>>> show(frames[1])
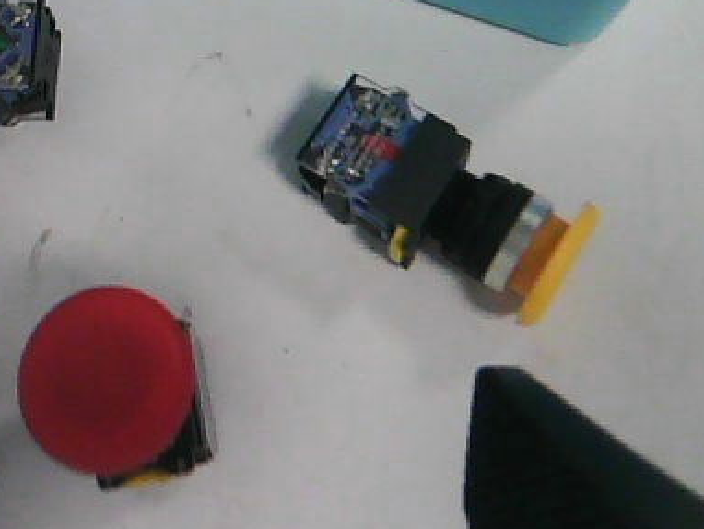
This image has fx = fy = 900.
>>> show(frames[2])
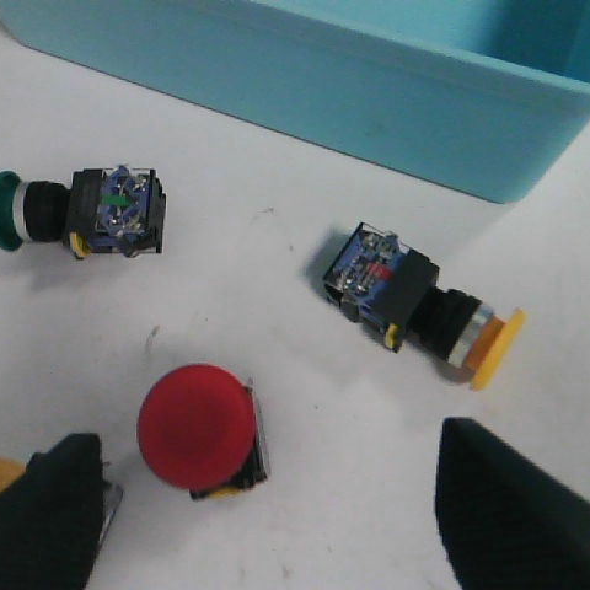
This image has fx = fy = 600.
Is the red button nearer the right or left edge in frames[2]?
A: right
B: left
B
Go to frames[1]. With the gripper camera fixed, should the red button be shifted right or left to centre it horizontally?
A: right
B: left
A
